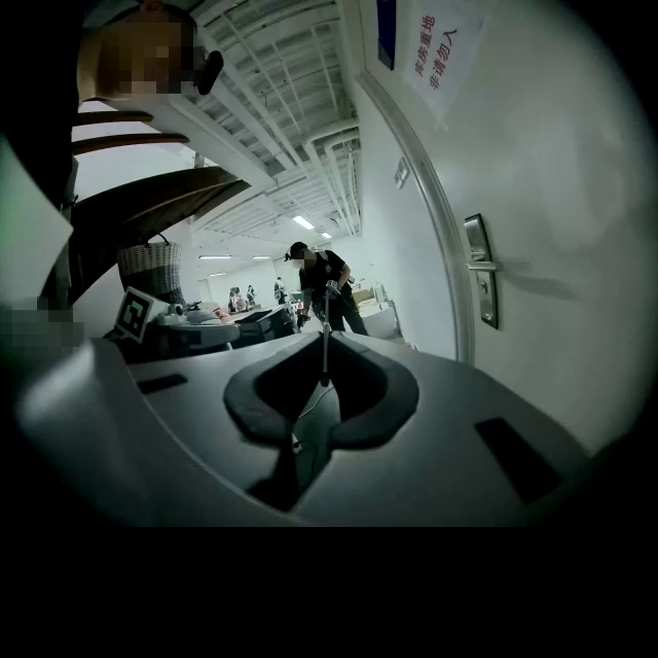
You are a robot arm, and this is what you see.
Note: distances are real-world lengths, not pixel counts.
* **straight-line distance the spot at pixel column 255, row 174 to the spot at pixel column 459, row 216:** 191 centimeters
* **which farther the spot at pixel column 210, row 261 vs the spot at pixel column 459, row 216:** the spot at pixel column 210, row 261
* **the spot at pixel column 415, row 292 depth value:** 109 centimeters
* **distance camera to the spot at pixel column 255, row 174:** 155 centimeters
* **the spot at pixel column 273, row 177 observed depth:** 175 centimeters
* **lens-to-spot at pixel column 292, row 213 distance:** 313 centimeters
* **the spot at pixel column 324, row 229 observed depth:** 422 centimeters
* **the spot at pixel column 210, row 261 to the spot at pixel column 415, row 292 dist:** 505 centimeters
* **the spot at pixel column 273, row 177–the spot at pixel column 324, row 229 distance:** 255 centimeters
